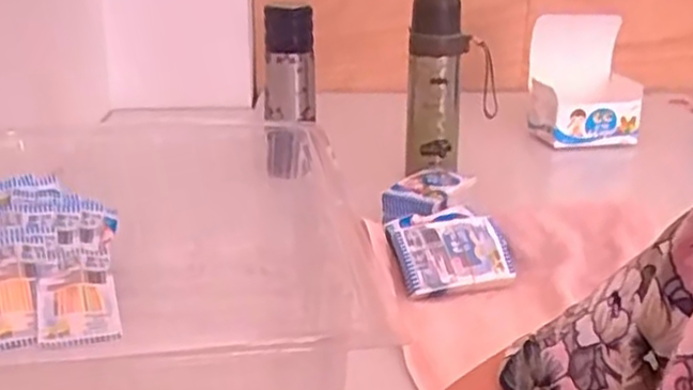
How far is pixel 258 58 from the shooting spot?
1.488 metres

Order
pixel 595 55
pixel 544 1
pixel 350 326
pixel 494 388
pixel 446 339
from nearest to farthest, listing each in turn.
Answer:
pixel 494 388 → pixel 350 326 → pixel 446 339 → pixel 595 55 → pixel 544 1

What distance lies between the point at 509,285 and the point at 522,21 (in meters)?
0.952

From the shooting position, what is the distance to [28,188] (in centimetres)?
74.9

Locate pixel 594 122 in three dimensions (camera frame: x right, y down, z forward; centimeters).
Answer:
(36.9, -10.8, 112.4)

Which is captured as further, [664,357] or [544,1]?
[544,1]

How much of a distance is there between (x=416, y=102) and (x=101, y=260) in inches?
17.25

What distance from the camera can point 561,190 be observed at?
118.2 cm

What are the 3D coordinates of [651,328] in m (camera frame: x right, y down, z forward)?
(0.113, 0.049, 0.280)

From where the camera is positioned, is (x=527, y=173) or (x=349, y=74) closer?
(x=527, y=173)

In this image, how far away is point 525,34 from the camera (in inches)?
60.54

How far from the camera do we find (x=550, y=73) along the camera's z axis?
47.38 inches

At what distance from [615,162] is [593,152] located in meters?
0.061

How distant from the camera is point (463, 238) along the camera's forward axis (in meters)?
0.717

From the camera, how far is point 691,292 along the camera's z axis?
0.901 ft

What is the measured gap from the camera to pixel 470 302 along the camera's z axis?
691mm

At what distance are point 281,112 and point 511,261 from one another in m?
0.422

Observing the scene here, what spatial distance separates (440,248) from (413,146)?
295mm

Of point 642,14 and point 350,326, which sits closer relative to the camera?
point 350,326

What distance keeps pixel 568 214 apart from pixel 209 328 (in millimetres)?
381

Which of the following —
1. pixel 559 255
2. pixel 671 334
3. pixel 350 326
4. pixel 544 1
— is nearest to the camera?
pixel 671 334

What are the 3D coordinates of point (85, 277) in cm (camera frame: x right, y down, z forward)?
(-23.4, 7.4, 68.7)

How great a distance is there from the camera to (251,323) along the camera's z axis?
2.267ft
